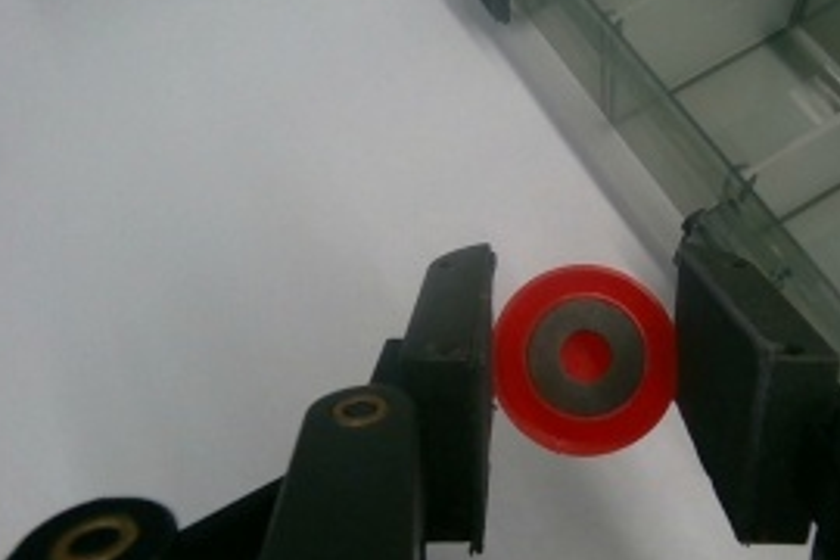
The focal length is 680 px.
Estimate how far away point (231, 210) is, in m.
0.19
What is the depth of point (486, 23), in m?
0.21
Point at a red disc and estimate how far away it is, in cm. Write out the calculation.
Location: (570, 434)
Edges: (584, 266), (584, 455)
Size in the image = 455 - 266 = 189 px
True size ~ 2.5 cm
Depth = focal length * true size / size in the image = 680 * 2.5 / 189 = 9.0 cm
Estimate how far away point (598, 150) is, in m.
0.19
